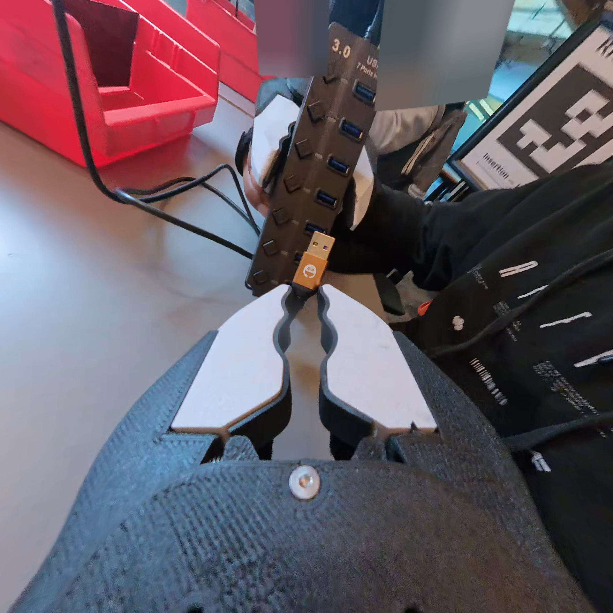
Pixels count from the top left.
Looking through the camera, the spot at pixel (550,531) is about 188 millimeters away.
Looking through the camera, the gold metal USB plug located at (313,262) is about 131 millimeters away.
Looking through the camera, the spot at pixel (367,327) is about 97 millimeters away.
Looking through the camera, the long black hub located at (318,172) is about 170 millimeters away.
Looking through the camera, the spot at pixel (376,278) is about 502 millimeters away.
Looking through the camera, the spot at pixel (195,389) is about 73 millimeters away.
